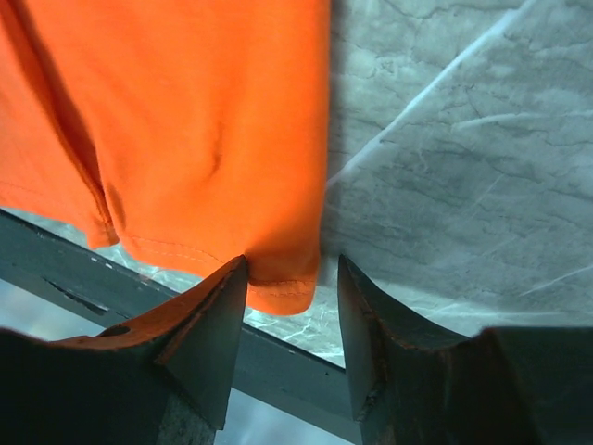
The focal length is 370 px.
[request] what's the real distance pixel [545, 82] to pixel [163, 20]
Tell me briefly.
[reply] They're about 0.099 m apart.
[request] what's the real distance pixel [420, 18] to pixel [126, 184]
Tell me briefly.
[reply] They're about 0.126 m apart.
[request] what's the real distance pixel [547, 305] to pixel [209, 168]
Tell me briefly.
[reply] They're about 0.129 m apart.
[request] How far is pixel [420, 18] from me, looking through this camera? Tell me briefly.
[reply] The camera is 0.081 m from pixel [420, 18].
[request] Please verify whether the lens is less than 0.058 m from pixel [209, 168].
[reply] No
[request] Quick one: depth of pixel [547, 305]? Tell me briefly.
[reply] It's roughly 0.127 m from the lens.
